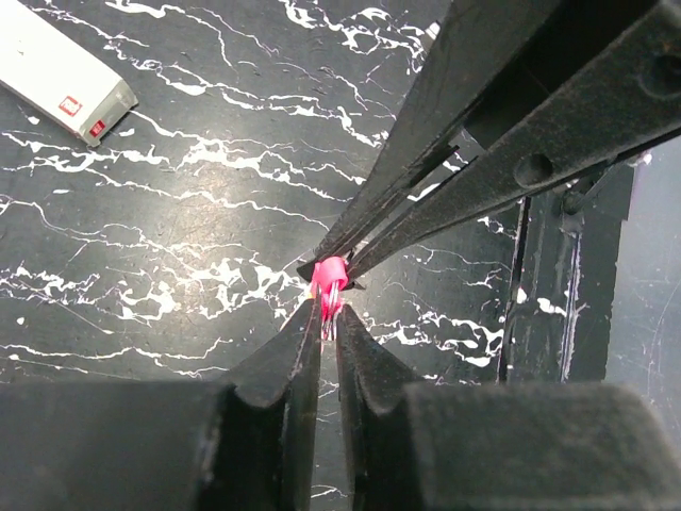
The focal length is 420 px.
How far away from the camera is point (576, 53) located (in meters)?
0.100

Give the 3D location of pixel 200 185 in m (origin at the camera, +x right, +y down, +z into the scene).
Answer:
(-0.111, -0.061, 0.350)

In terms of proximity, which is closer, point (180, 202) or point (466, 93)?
point (466, 93)

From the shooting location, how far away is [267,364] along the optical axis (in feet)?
0.291

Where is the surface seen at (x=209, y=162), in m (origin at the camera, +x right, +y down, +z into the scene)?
(-0.105, -0.081, 0.353)

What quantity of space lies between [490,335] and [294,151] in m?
0.256

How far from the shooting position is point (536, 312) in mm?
422

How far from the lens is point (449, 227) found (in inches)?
4.95

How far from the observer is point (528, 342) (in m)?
0.417

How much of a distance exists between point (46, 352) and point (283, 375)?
1.021 ft

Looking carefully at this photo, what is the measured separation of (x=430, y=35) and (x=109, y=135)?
1.042 feet

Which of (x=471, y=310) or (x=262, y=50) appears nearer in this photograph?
(x=262, y=50)

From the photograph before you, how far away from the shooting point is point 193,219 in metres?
0.346

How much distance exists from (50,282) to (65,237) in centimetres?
3.6

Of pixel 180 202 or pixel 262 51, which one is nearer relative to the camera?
pixel 180 202

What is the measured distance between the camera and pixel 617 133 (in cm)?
8.7

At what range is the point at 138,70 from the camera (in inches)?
13.58
